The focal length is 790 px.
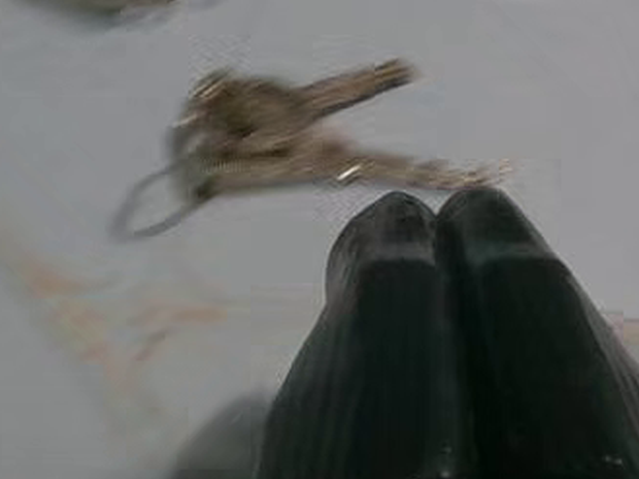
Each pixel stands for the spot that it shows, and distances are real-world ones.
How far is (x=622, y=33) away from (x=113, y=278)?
0.16 metres

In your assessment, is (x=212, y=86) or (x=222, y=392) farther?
(x=212, y=86)

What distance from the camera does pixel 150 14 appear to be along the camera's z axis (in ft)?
0.54

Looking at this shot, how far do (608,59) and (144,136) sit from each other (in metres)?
0.12

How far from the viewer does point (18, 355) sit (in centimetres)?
11.2

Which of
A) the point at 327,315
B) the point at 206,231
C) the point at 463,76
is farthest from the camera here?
the point at 463,76

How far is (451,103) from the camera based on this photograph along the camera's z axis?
0.552 feet

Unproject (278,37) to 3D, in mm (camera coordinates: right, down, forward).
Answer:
(-9, -44, 170)

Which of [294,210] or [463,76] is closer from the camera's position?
[294,210]

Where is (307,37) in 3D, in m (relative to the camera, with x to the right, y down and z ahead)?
(-0.003, -0.045, 0.173)

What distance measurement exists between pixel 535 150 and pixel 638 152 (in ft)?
0.09

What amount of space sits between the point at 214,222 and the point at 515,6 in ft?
0.38

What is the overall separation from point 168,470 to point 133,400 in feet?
0.04

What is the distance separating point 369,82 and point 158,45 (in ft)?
0.14

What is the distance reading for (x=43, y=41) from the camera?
154 millimetres

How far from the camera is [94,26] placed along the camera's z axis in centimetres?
16.0

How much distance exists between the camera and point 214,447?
0.11 meters

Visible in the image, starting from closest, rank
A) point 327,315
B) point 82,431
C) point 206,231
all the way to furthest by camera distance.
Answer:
point 327,315 < point 82,431 < point 206,231

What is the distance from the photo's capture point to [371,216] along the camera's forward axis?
10.4cm

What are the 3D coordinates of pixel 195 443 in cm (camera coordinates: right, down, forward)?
(-1.6, 2.7, 10.9)

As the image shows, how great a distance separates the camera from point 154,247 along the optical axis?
128mm

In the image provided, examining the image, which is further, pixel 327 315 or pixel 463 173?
pixel 463 173

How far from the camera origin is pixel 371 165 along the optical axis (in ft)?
0.49
